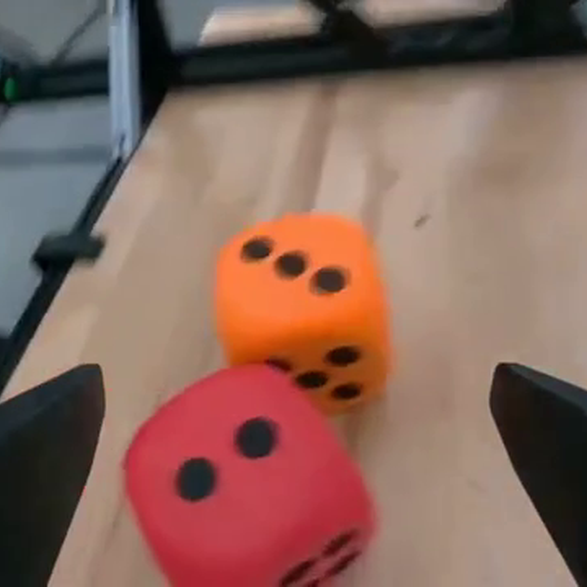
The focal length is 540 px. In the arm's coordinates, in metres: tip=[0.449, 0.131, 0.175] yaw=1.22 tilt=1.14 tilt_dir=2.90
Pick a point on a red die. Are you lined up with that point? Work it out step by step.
Red die: at (247, 478)
Going straight down, the gripper lands: below the picture
Gap right in the picture ≈ -0.031 m
Gap up in the picture ≈ 0.023 m
Picture right, in the arm's axes = (cos(yaw), sin(yaw)) = (cos(1.22), sin(1.22)) = (0.344, 0.939)
Picture up, in the arm's axes = (-sin(yaw), cos(yaw)) = (-0.939, 0.344)
Move = gap right × picture right + gap up × picture up = -0.031 × (0.344, 0.939) + 0.023 × (-0.939, 0.344) = (-0.032, -0.021) m
Target = tip + move = (0.449, 0.131) + (-0.032, -0.021) = (0.417, 0.110) m
Distance to move = √((-0.032)² + (-0.021)²) = 0.038 m
Lined up (within 0.02 m)? 0.038 ≥ 0.02, so no
